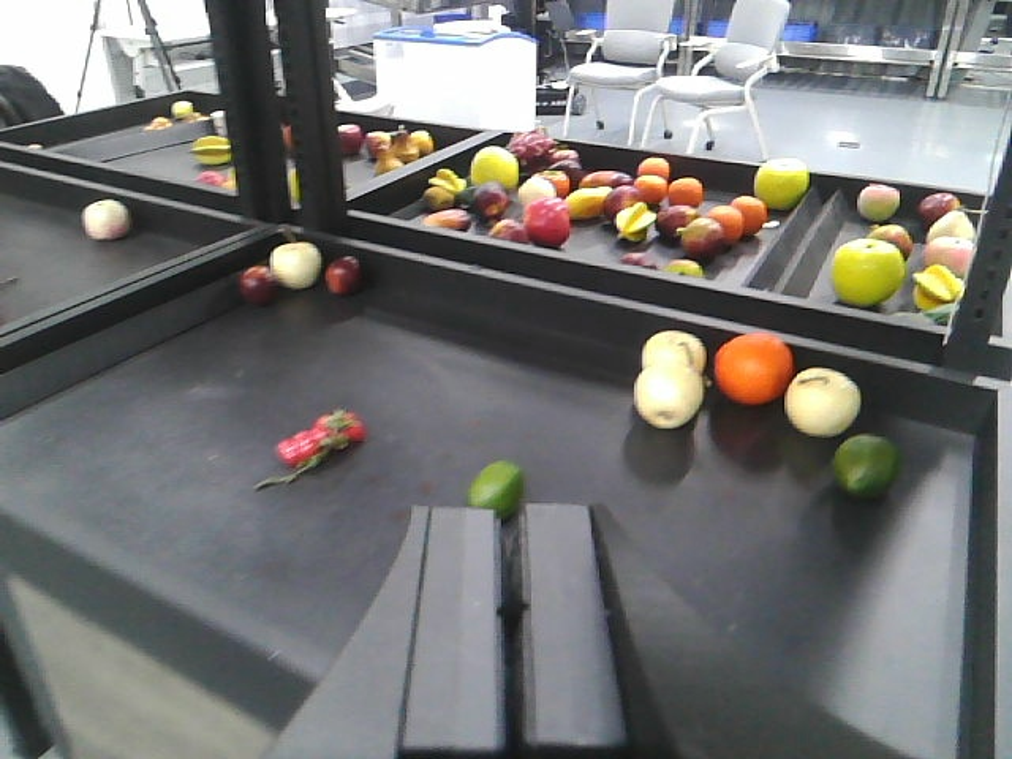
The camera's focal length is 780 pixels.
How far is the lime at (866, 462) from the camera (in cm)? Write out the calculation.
Actual size: about 7.0 cm
Edges: (866, 434), (866, 497)
Size in the image = 497 - 434 = 63 px
Depth = focal length * actual size / size in the image = 780 * 7.0 / 63 = 86.7 cm
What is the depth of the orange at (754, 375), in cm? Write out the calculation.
Actual size: about 9.1 cm
Edges: (754, 332), (754, 404)
Size in the image = 404 - 332 = 72 px
Depth = focal length * actual size / size in the image = 780 * 9.1 / 72 = 98.6 cm
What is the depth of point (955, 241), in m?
1.322
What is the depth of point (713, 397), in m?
1.024
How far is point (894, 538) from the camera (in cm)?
79.2
